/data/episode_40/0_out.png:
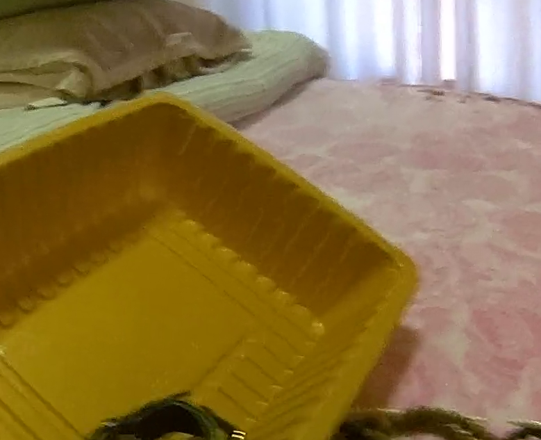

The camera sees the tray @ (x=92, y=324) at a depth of 26.5 cm.
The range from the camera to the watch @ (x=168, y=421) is 18.3 cm.
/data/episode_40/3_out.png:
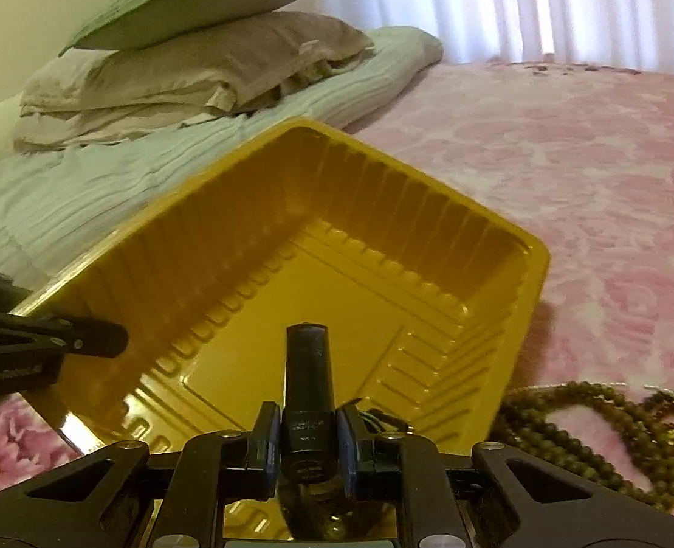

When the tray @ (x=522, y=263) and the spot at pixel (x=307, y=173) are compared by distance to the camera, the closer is the tray @ (x=522, y=263).
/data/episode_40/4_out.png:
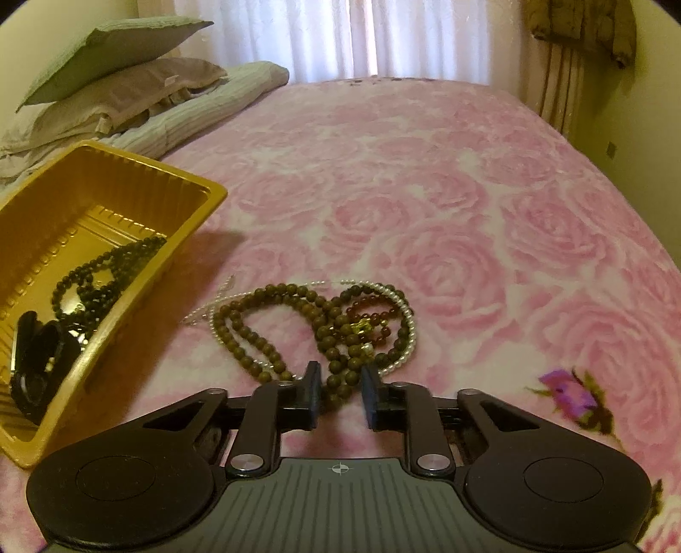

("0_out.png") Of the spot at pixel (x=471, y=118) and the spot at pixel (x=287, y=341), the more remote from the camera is the spot at pixel (x=471, y=118).
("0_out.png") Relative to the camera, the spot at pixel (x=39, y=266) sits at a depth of 27.7 cm.
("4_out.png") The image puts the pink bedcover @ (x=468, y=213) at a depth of 28.0 cm.
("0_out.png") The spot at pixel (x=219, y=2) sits 202.9 cm from the camera.
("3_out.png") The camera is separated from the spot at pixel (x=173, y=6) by 58.3 cm.
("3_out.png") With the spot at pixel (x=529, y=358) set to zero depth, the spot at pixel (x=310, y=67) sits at 50.7 cm.
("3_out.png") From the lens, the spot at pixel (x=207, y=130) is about 55.1 cm away.
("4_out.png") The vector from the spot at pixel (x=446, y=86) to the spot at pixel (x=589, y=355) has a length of 103.0 cm.
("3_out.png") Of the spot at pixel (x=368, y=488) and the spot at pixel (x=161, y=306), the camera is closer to the spot at pixel (x=368, y=488).
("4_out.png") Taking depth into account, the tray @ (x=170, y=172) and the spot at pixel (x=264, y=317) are 17.1 cm apart.
